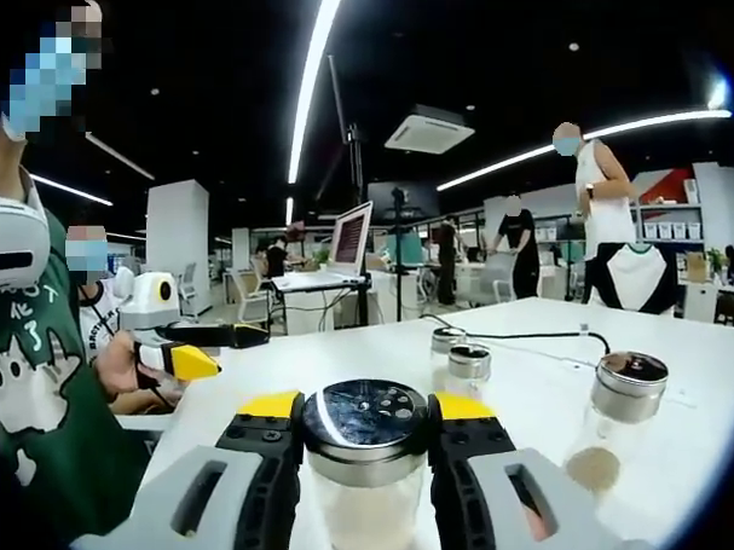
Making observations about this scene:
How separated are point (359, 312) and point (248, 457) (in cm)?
93.6

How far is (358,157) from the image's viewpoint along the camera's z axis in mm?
911

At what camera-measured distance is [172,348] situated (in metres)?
0.172

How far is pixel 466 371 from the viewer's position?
0.218m

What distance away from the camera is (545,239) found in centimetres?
434.2

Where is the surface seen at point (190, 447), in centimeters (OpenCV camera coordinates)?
(-18.5, 18.0, 17.2)

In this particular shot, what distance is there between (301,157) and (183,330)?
409.8cm

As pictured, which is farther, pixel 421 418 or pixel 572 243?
pixel 572 243

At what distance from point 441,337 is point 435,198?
6.841 ft

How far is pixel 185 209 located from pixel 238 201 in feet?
5.673

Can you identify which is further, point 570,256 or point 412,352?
point 570,256

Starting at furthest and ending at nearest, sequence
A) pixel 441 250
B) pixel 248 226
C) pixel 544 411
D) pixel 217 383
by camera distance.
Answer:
pixel 248 226
pixel 441 250
pixel 217 383
pixel 544 411

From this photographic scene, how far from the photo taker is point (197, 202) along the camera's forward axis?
11.967 feet

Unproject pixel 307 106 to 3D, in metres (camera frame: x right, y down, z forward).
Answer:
(-0.588, -1.684, 2.106)

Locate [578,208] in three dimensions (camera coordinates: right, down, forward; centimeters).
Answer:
(411.9, -132.2, 358.2)

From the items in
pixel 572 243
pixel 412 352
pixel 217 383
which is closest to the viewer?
pixel 217 383

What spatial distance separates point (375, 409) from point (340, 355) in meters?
0.393

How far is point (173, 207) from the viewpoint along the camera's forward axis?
3.197 meters

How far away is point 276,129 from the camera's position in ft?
9.510

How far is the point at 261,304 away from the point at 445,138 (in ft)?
9.987

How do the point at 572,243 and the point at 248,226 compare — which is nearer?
the point at 572,243

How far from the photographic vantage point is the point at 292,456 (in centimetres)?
6.3

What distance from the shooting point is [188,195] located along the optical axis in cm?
334.0
